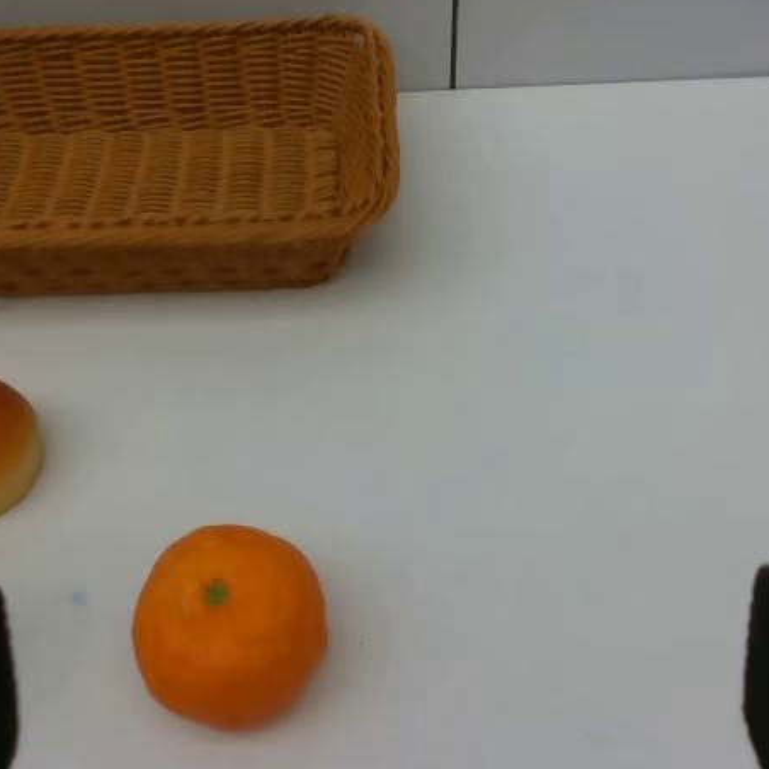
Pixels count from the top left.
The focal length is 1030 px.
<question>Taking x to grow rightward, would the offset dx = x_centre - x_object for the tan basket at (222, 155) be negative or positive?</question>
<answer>positive</answer>
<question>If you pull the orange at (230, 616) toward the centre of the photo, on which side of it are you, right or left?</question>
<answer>right</answer>
